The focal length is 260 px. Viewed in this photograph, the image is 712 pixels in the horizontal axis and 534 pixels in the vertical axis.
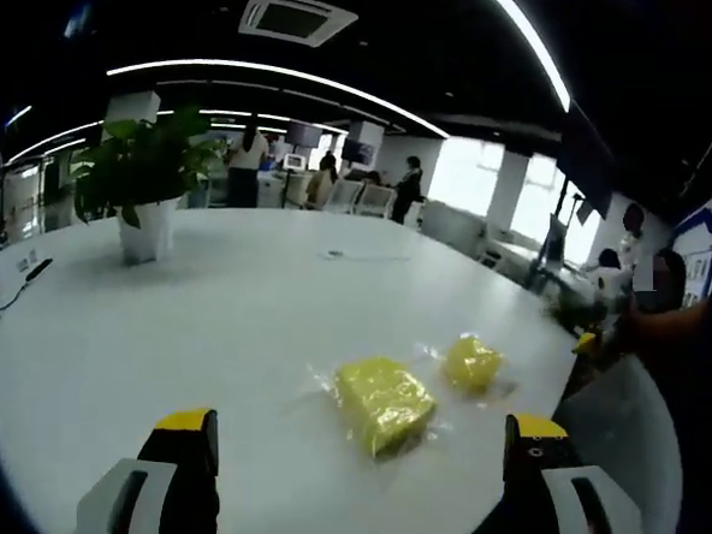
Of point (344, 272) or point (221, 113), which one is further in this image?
point (221, 113)

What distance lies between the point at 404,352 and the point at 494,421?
0.160 m

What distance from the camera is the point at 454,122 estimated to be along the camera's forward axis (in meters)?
4.293

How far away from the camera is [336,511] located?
0.125 m

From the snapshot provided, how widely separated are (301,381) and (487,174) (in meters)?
5.428

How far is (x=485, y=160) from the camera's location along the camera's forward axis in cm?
449.4

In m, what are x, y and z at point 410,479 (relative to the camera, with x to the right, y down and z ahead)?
(0.048, 0.183, 0.161)

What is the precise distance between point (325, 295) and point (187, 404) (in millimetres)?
304

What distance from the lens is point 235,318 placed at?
1.072 ft

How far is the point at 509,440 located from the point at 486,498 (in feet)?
0.552

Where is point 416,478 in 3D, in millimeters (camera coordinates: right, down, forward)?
(54, 184, 163)

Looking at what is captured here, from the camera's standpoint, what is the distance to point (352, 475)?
16.0 centimetres

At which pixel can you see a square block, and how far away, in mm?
[380,399], 204 mm

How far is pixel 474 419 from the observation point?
0.238m

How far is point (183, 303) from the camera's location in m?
0.322

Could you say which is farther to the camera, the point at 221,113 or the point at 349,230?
the point at 221,113

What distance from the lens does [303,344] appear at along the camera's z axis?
31.2 cm

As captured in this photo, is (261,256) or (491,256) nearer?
(261,256)
